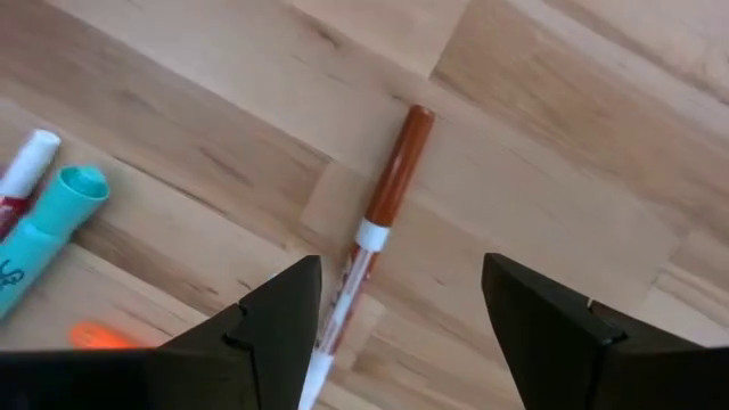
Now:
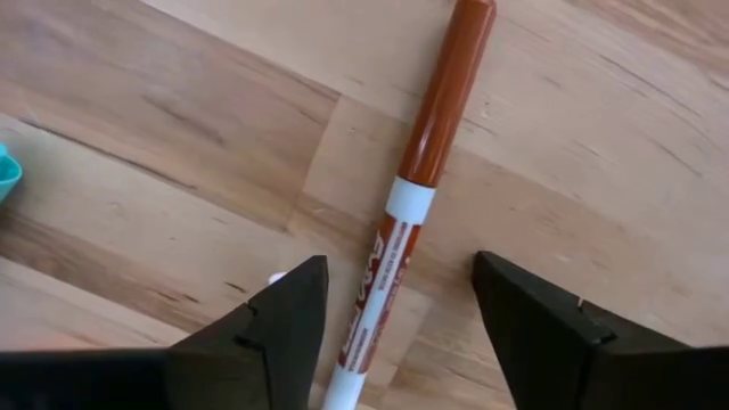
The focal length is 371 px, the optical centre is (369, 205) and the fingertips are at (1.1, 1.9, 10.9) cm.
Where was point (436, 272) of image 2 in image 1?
[390, 286]
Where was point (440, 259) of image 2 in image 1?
[393, 277]
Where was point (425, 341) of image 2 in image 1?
[379, 336]
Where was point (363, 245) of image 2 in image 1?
[338, 262]
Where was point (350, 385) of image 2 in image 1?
[321, 364]
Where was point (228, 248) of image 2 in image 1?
[245, 257]
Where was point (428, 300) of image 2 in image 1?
[382, 306]
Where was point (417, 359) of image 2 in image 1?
[372, 350]
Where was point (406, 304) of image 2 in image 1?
[367, 307]
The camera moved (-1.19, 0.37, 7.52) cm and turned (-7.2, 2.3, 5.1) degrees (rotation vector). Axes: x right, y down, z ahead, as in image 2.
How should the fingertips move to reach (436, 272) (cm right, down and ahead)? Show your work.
Same point in image 1: (390, 286)
Lens distortion: small
Corrected for the turn = (390, 286) rotated by (7.2, -2.3, -5.1) degrees = (380, 237)
Disparity in x = 380 - 436 = -56 px
Pixels from centre = 380 - 369 = 11 px
Depth = (focal length * move right - pixels from centre * move ahead) / disparity = (371 * (-1.19) - 11 * 7.52) / (-56) = (-441.49 - 82.72) / (-56) = -524.21 / (-56) = 9.4 cm
Right of the camera = (x - centre x) * depth / focal length = (436 - 369) * 9.4 / 371 = 1.7 cm
Down from the camera = (y - centre y) * depth / focal length = (272 - 205) * 9.4 / 371 = 1.7 cm
Offset = (right, down, depth) - fingertips = (1.7, 1.7, 9.4) - (1.1, 1.9, 10.9) = (0.6, -0.2, -1.5) cm
Between the fingers? yes
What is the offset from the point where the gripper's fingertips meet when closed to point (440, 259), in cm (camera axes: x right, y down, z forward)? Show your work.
Same point in image 1: (393, 277)
Lens distortion: small
Corrected for the turn = (393, 277) rotated by (7.2, -2.3, -5.1) degrees = (382, 228)
Disparity in x = 382 - 440 = -58 px
Pixels from centre = 382 - 369 = 13 px
Depth = (focal length * move right - pixels from centre * move ahead) / disparity = (371 * (-1.19) - 13 * 7.52) / (-58) = (-441.49 - 97.76) / (-58) = -539.25 / (-58) = 9.3 cm
Right of the camera = (x - centre x) * depth / focal length = (440 - 369) * 9.3 / 371 = 1.8 cm
Down from the camera = (y - centre y) * depth / focal length = (259 - 205) * 9.3 / 371 = 1.4 cm
Offset = (right, down, depth) - fingertips = (1.8, 1.4, 9.3) - (1.1, 1.9, 10.9) = (0.7, -0.5, -1.6) cm
Between the fingers? maybe
